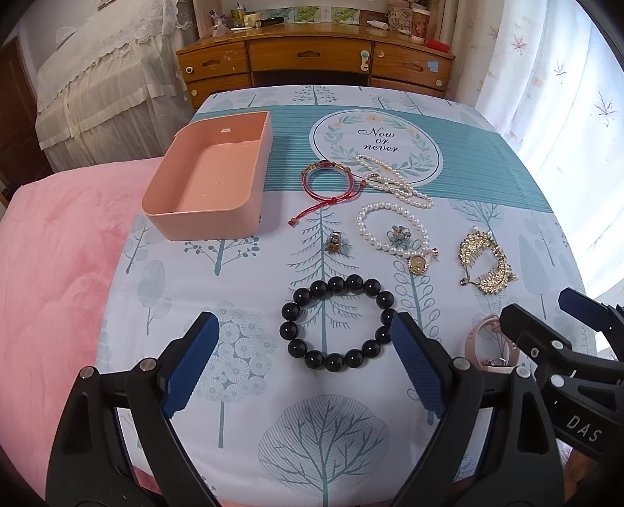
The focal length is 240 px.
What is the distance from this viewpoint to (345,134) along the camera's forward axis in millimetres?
333

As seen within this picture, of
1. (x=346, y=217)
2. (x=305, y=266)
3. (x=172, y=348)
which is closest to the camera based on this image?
(x=172, y=348)

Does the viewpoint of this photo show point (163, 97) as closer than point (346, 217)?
No

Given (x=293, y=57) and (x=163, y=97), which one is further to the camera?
(x=163, y=97)

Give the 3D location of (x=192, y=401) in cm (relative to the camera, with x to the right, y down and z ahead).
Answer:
(-10.0, 12.6, 15.8)

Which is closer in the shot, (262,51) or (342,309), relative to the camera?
(342,309)

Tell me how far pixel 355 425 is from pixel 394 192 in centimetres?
24.4

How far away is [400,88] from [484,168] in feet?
2.451

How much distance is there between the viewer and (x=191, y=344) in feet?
0.271

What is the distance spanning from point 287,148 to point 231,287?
20.8 cm

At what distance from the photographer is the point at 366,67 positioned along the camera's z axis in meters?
0.744

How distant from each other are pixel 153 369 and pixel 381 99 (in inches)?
21.09

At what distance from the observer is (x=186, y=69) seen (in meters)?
0.745

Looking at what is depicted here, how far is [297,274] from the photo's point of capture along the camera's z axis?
219 mm

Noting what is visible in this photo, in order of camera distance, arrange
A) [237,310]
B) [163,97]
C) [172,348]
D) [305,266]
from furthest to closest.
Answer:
[163,97], [305,266], [237,310], [172,348]

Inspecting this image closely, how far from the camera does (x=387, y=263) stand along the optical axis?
0.736 ft

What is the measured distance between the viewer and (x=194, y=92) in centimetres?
86.3

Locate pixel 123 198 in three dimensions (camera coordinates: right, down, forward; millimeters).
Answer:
(-465, -132, 453)

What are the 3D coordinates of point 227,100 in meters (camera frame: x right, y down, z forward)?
(-0.176, -0.321, 0.414)

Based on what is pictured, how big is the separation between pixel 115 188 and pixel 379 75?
1023 millimetres

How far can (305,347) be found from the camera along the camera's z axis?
17.9 centimetres

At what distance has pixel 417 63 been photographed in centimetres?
68.1

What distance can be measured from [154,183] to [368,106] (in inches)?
15.23
